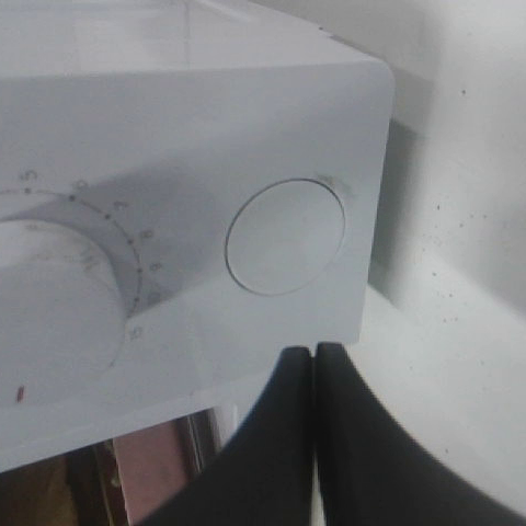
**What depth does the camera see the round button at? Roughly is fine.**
15 cm

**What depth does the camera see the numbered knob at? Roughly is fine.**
10 cm

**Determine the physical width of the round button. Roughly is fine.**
4 cm

